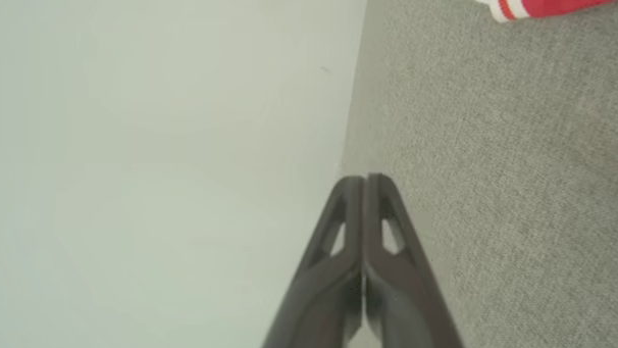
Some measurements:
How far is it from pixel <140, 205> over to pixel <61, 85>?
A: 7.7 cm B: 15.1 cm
B
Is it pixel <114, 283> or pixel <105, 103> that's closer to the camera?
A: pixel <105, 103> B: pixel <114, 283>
A
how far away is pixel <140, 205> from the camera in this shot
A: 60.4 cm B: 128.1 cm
A
